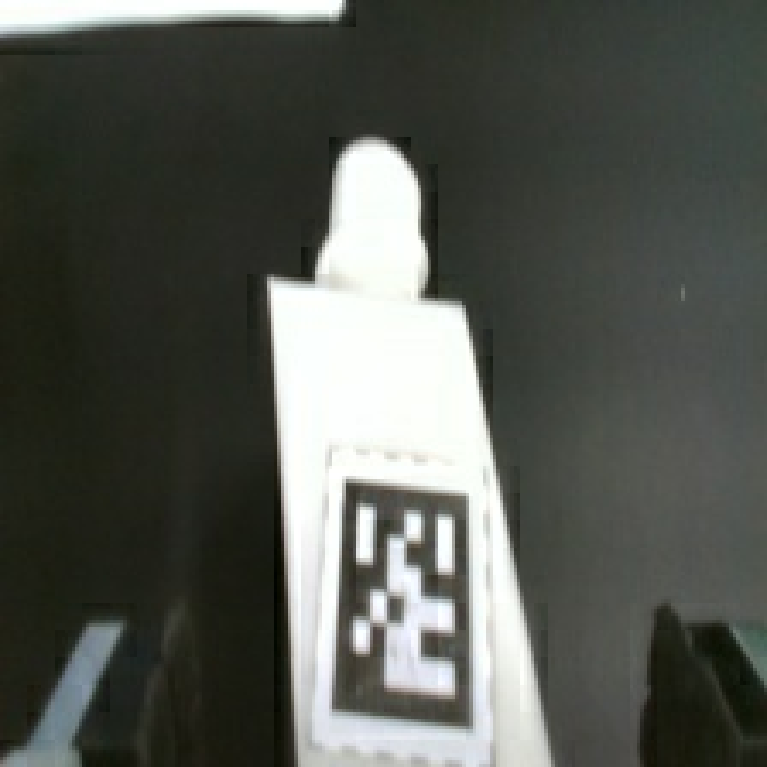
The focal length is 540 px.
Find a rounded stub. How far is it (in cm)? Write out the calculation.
Position in the image: (374, 244)
Endpoints: (334, 209), (418, 224)
Size in the image = √((418 − 334)² + (224 − 209)²) = 85 px
Real size ≈ 1.8 cm
Distance = focal length × real size ÷ size in the image = 540 × 1.8 ÷ 85 = 11.4 cm
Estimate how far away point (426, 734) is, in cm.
7.5
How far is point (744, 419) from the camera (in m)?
0.133
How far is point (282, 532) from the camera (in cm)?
12.0
